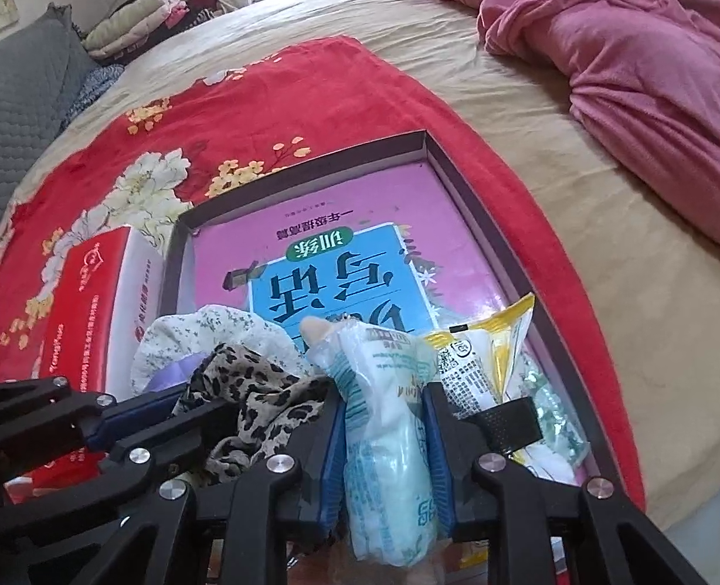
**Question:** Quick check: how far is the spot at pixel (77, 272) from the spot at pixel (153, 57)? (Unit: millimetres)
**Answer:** 1413mm

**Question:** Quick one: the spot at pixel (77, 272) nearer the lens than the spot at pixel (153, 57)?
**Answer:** Yes

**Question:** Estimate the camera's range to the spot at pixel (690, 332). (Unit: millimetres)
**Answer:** 167mm

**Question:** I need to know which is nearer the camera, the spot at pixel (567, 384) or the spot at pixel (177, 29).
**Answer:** The spot at pixel (567, 384)

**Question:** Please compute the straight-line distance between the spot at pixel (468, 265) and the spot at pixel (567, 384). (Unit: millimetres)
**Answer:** 102mm

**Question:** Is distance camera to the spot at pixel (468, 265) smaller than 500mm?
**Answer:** Yes

